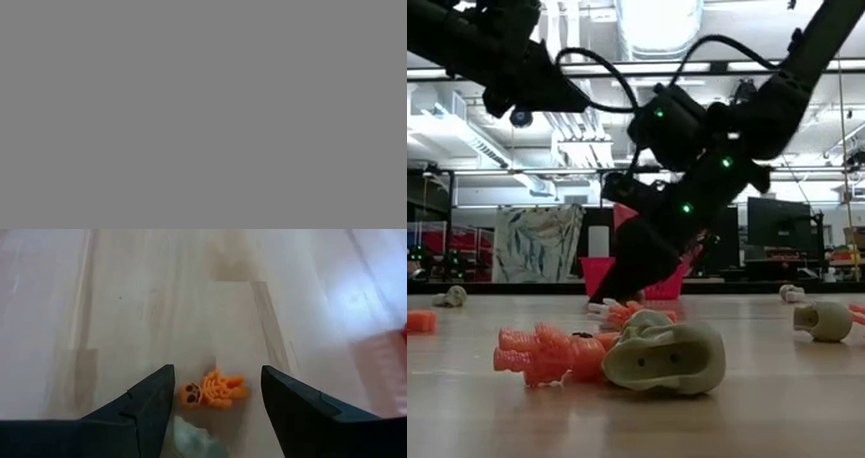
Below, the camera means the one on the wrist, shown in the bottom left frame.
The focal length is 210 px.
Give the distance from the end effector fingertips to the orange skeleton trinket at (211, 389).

0.011 metres.

